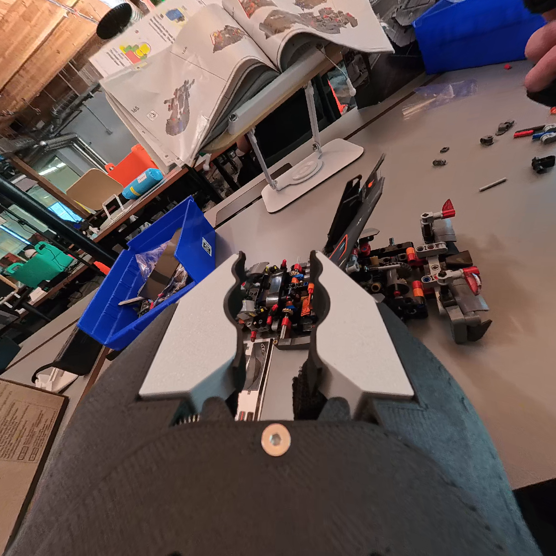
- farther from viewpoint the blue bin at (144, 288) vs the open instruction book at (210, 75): The blue bin.
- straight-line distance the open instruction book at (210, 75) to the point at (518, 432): 51 centimetres.
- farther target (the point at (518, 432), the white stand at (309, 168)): The white stand at (309, 168).
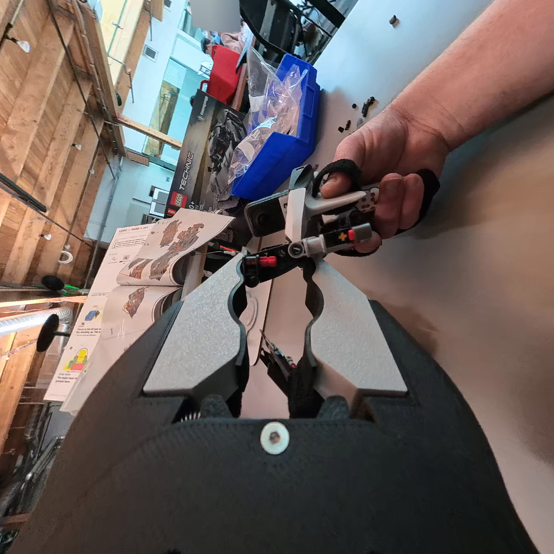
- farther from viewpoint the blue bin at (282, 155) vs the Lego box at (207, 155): The Lego box.
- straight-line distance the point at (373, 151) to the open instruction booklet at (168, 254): 45 centimetres.
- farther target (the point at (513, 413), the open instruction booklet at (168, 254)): The open instruction booklet at (168, 254).
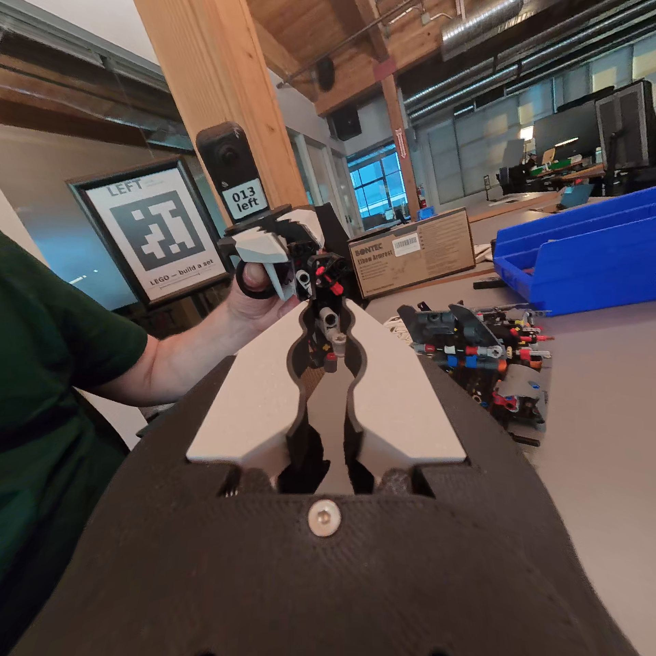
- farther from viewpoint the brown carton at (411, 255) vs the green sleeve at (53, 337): The brown carton.
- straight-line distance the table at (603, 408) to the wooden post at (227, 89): 79 centimetres.
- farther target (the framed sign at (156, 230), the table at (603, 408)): The framed sign.
